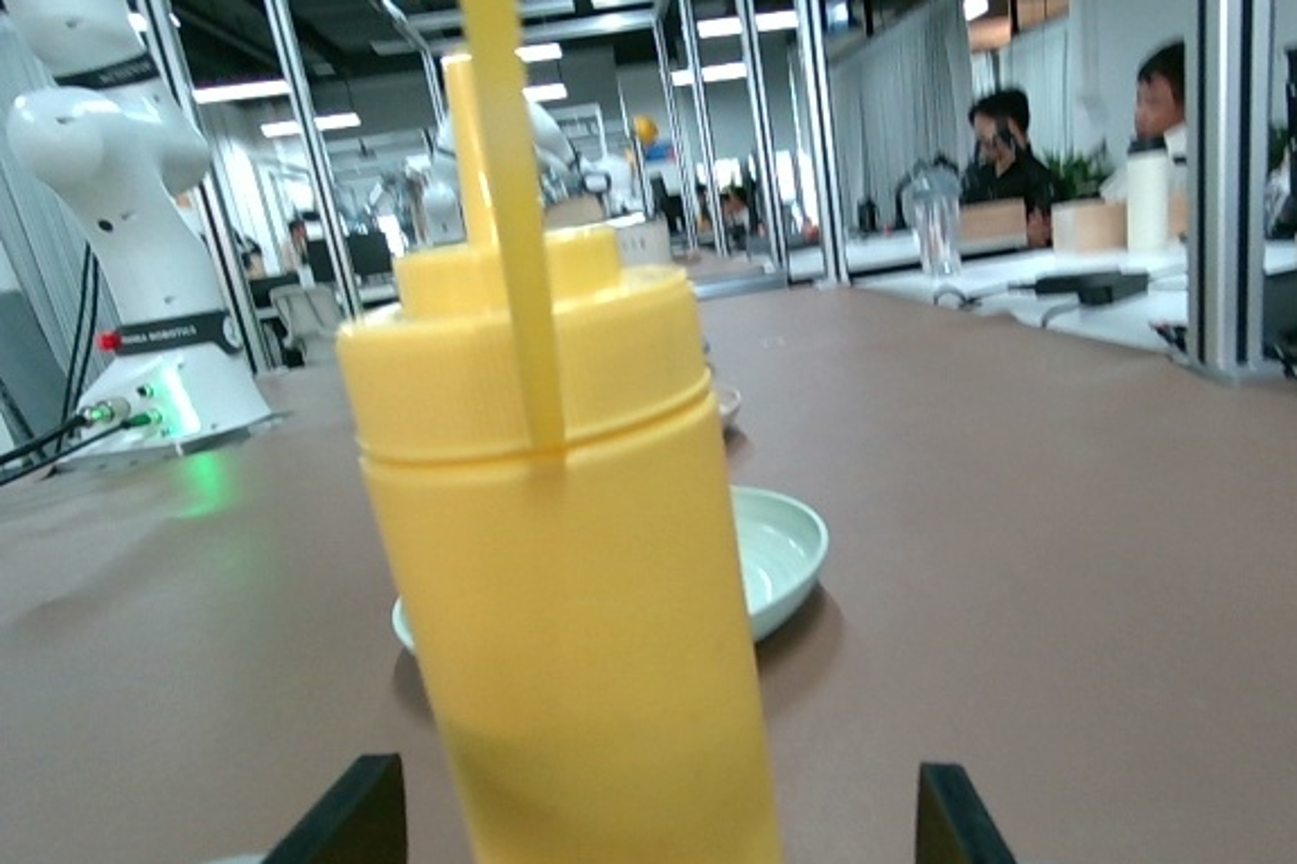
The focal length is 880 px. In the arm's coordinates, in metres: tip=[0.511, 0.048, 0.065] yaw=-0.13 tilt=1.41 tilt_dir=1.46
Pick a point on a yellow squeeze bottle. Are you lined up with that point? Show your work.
Yellow squeeze bottle: pixel (544, 461)
Where the gripper would land if lowered straight down: (669, 781)
Gap right in the picture ≈ -0.006 m
Gap up in the picture ≈ -0.017 m, ignoring height (the point only appears above the landing spot because of the viewpoint)
Picture right, in the arm's axes = (cos(yaw), sin(yaw)) = (cos(-0.13), sin(-0.13)) = (0.992, -0.130)
Picture up, in the arm's axes = (-sin(yaw), cos(yaw)) = (0.130, 0.992)
Move = gap right × picture right + gap up × picture up = -0.006 × (0.992, -0.130) + (-0.017) × (0.130, 0.992) = (-0.008, -0.016) m
New position = tip + move = (0.511, 0.048) + (-0.008, -0.016) = (0.503, 0.032) m
Length of the move = √((-0.008)² + (-0.016)²) = 0.018 m
Lined up (within 0.02 m)? 0.018 < 0.02, so yes
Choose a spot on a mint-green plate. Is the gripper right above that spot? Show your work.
Mint-green plate: pixel (779, 529)
Where the gripper would land if lowered straight down: (669, 781)
Gap right in the picture ≈ 0.032 m
Gap up in the picture ≈ 0.273 m
Picture right, in the arm's axes = (cos(yaw), sin(yaw)) = (cos(-0.13), sin(-0.13)) = (0.992, -0.130)
Picture up, in the arm's axes = (-sin(yaw), cos(yaw)) = (0.130, 0.992)
Move = gap right × picture right + gap up × picture up = 0.032 × (0.992, -0.130) + 0.273 × (0.130, 0.992) = (0.067, 0.267) m
New position = tip + move = (0.511, 0.048) + (0.067, 0.267) = (0.578, 0.315) m
Length of the move = √(0.067² + 0.267²) = 0.275 m
Lined up (within 0.02 m)? 0.275 ≥ 0.02, so no
